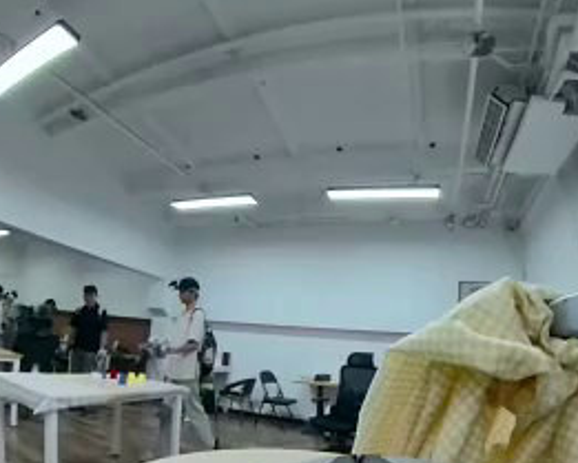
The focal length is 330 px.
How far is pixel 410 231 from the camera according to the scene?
5577mm

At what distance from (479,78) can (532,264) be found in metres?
2.901

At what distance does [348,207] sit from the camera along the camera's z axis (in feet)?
18.868

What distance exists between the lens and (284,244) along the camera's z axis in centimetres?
640.3

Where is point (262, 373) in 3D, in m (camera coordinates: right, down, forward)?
(-0.508, 2.380, 5.383)

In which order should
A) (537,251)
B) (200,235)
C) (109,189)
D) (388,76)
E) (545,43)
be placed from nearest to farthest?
(545,43) → (388,76) → (537,251) → (109,189) → (200,235)

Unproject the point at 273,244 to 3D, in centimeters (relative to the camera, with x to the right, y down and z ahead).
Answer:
(-30.2, 24.9, 649.8)

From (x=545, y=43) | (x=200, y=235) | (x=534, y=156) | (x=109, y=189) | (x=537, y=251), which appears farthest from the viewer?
(x=200, y=235)

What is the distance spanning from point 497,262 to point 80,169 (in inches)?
277.11

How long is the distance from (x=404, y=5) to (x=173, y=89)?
98.29 inches

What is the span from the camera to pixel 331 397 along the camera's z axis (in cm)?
496.1

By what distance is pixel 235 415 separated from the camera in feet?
18.288

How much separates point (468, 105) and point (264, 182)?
3.632 m

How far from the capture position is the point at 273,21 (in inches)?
118.81

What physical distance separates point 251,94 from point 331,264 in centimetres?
318.7

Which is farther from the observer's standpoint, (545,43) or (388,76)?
(388,76)

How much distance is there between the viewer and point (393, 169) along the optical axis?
4.725 metres

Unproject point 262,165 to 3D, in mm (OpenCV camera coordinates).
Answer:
(-415, -1024, 5266)

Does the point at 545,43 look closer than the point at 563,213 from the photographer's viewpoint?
Yes

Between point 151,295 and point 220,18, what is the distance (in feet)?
20.023

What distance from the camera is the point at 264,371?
5.411 m

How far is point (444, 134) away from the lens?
3.863 metres
